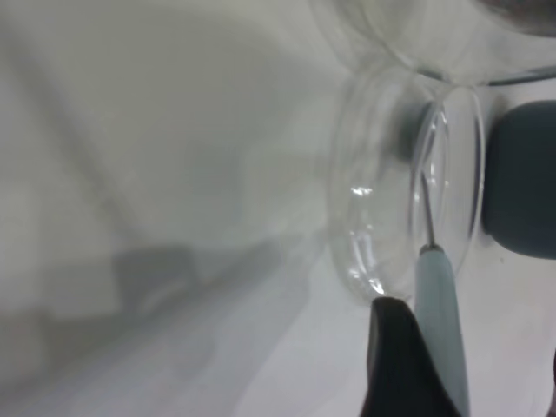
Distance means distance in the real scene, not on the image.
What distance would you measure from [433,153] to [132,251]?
16.8 cm

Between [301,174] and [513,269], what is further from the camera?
[513,269]

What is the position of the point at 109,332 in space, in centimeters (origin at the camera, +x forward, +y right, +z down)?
(10.8, -3.5, 2.4)

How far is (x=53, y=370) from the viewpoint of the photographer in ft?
0.326

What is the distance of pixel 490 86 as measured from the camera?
30.0cm

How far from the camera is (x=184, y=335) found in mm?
126

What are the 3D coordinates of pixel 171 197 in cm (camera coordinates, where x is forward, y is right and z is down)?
(11.6, -2.5, -0.4)

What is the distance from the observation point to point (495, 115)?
31.8 centimetres

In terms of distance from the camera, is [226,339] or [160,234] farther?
[226,339]

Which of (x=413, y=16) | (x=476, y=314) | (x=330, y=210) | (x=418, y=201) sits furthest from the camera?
(x=476, y=314)

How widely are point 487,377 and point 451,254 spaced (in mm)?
163

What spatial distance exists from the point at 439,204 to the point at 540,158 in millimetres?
83

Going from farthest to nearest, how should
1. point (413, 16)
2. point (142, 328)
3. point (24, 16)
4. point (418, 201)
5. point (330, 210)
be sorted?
point (418, 201) → point (413, 16) → point (330, 210) → point (142, 328) → point (24, 16)

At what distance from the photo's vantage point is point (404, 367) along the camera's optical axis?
9.2 cm

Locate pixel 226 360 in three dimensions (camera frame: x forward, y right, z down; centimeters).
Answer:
(14.1, -1.5, 3.8)

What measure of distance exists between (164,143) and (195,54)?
21 millimetres

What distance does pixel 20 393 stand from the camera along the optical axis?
0.310 feet

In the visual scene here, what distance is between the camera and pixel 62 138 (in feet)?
0.309

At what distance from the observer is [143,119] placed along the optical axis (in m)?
0.108

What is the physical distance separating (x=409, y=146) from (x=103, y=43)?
145 mm

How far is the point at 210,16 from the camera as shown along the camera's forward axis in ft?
0.387

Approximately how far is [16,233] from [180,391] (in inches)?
2.29

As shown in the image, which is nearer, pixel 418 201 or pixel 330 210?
pixel 330 210
